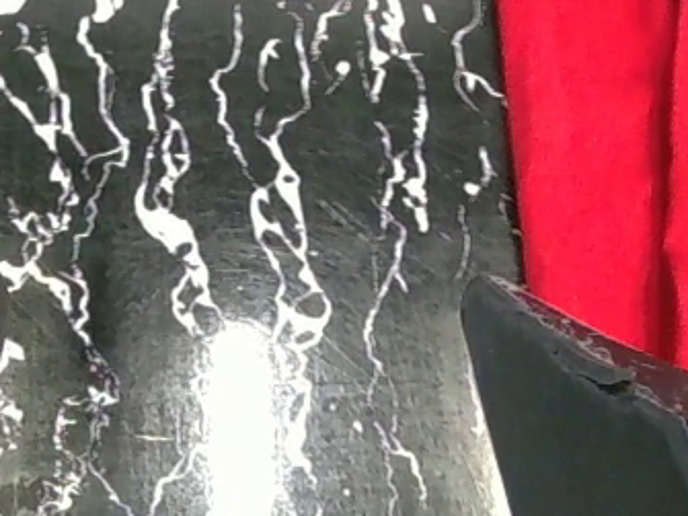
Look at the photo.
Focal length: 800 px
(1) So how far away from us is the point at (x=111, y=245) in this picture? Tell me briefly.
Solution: Maybe 357 millimetres.
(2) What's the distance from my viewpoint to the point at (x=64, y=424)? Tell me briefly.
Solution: Depth: 343 millimetres.
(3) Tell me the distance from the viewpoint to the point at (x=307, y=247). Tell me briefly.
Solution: About 388 millimetres from the camera.
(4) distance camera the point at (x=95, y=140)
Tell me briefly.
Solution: Roughly 359 millimetres.
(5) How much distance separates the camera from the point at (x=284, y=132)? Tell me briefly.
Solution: Its depth is about 390 millimetres.
